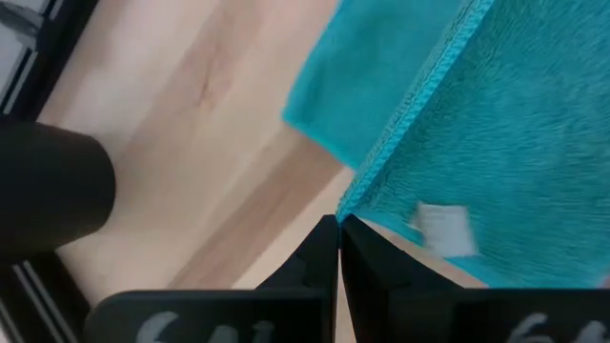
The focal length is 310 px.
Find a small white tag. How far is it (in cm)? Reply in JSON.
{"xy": [441, 220], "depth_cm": 14.0}
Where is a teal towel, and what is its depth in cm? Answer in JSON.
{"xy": [492, 147], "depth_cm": 13.3}
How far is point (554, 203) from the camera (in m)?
0.129
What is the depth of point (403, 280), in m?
0.061
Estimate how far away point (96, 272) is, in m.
0.248
